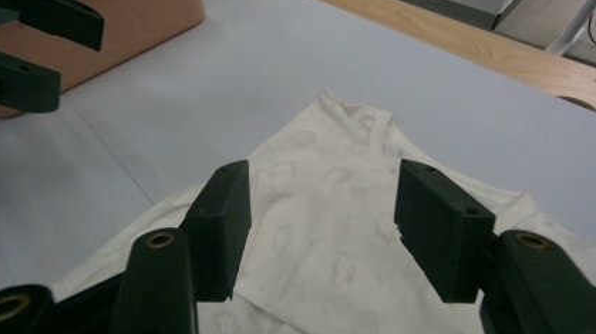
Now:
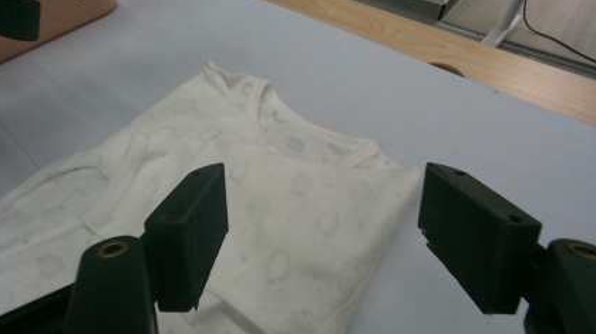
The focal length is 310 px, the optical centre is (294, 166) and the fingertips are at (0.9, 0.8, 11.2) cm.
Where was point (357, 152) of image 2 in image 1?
[513, 209]
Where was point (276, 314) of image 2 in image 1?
out of view
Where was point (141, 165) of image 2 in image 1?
[267, 208]
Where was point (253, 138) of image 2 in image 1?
[388, 183]
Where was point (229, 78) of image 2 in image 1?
[347, 109]
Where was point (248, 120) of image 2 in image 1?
[374, 159]
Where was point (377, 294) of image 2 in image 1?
out of view
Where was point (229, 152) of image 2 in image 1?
[365, 199]
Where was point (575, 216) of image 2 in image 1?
out of view
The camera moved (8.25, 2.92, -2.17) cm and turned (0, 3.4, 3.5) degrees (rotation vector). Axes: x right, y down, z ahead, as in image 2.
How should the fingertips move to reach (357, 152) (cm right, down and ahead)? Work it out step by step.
Match in image 1: (513, 209)
Lens distortion: small
Without the rotation = (513, 209) rotated by (0, -3.4, -3.5) degrees = (489, 195)
Shift in x = 489 − 357 = 132 px
Pixels from centre = 489 − 294 = 195 px
Depth = (focal length × move right − pixels from centre × move ahead) / shift = (310 × 8.25 − 195 × (-2.17)) / 132 = (2557.5 − (-423.15)) / 132 = 2980.65 / 132 = 22.6 cm
Right of the camera = (x − centre x) × depth / focal length = (357 − 294) × 22.6 / 310 = 4.6 cm
Down from the camera = (y − centre y) × depth / focal length = (152 − 166) × 22.6 / 310 = -1.0 cm
From the fingertips = (right, down, depth) − fingertips = (4.6, -1.0, 22.6) − (0.9, 0.8, 11.2) = (3.7, -1.8, 11.4) cm
Between the fingers? no
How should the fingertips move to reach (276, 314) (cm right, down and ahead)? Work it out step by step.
Match in image 1: out of view, so can't triangulate
Estimated depth ≈ 15.8 cm
Right of the camera = (x − centre x) × depth / focal length = (276 − 294) × 15.8 / 310 = -0.9 cm
Down from the camera = (y − centre y) × depth / focal length = (314 − 166) × 15.8 / 310 = 7.5 cm
From the fingertips = (right, down, depth) − fingertips = (-0.9, 7.5, 15.8) − (0.9, 0.8, 11.2) = (-1.8, 6.7, 4.6) cm
Between the fingers? no
